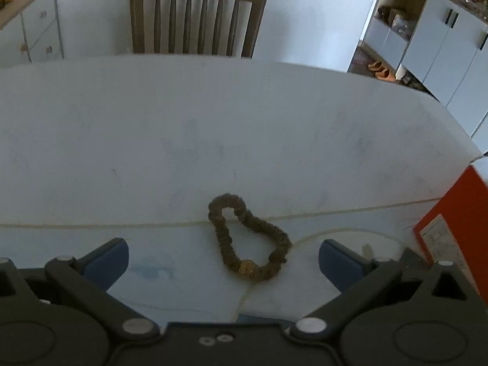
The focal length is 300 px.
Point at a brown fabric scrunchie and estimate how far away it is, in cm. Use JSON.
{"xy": [246, 269], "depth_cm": 22.1}
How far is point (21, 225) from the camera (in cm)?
22.2
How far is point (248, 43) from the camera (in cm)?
98.6
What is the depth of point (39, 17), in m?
0.695
